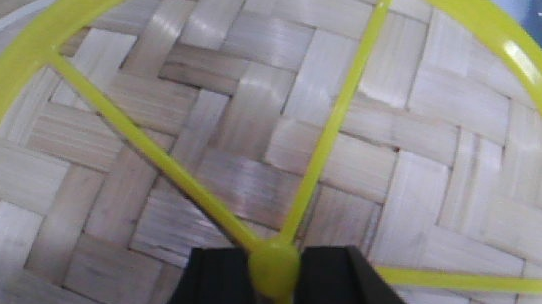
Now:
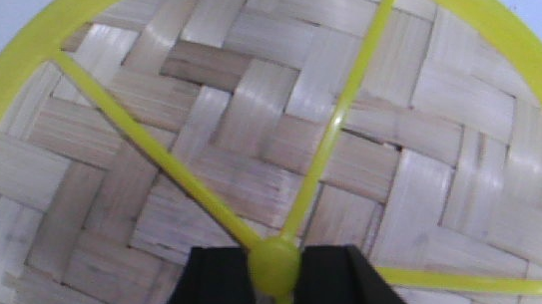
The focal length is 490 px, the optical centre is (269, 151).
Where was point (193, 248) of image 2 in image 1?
on the gripper
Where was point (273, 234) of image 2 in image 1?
moved
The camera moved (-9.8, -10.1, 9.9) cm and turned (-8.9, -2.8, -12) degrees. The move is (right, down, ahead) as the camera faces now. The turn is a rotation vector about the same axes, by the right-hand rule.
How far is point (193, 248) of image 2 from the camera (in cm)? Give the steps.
Match in image 1: it moves with the camera, so can't triangulate
Estimated depth ≈ 11.0 cm
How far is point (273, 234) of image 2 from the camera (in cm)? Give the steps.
Match in image 1: it moved, so can't triangulate
Estimated depth ≈ 13.2 cm
